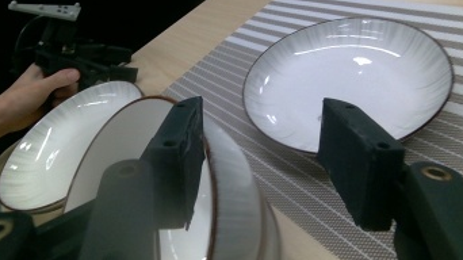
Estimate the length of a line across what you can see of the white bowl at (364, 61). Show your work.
True size: about 17.6 cm
Edge pixels: (244, 97), (451, 68)
Apparent size = sqrt((451 - 244)^2 + (97 - 68)^2) = 209 px
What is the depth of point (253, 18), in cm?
46.5
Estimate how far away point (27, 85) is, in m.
0.387
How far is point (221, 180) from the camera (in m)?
0.093
